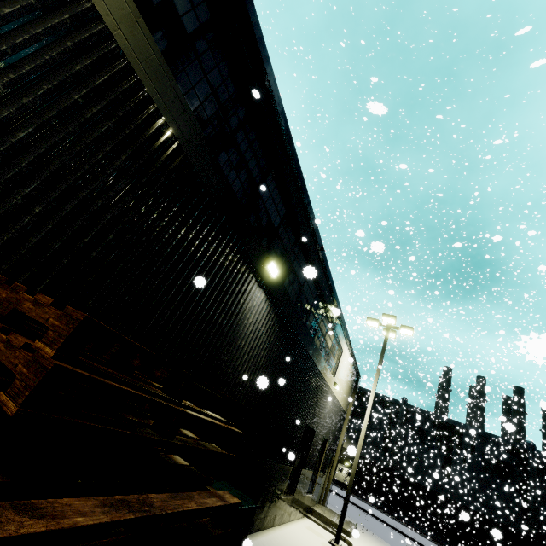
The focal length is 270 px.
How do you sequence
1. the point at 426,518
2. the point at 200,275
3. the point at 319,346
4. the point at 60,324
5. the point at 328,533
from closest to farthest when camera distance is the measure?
the point at 60,324 → the point at 200,275 → the point at 319,346 → the point at 328,533 → the point at 426,518

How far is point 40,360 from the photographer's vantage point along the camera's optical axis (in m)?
1.17

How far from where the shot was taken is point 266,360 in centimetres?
709

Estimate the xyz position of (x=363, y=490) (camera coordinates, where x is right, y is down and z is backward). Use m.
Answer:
(14.63, 34.97, -43.97)

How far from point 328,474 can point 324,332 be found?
1038 centimetres

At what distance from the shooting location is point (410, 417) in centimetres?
4756

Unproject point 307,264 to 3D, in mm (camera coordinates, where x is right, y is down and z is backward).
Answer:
(1104, -286, -8727)

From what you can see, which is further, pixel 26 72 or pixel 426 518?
pixel 426 518

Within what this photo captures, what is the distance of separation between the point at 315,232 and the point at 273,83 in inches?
159

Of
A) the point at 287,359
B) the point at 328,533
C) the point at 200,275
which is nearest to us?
the point at 200,275

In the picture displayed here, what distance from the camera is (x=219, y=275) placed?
16.4ft

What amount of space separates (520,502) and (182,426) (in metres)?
58.2

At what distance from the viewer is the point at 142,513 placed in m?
1.33

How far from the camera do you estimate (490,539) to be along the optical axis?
36781 millimetres

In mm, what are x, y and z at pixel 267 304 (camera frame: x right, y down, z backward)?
(-136, 783, -6680)

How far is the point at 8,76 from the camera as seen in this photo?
2.31 m

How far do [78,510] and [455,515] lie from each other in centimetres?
5704

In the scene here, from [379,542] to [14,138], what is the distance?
21.5 meters

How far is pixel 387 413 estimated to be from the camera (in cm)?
4906

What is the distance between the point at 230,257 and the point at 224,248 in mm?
248

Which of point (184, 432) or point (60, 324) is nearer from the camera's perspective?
point (60, 324)

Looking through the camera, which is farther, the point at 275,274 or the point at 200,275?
the point at 275,274

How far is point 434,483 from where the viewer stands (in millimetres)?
41750
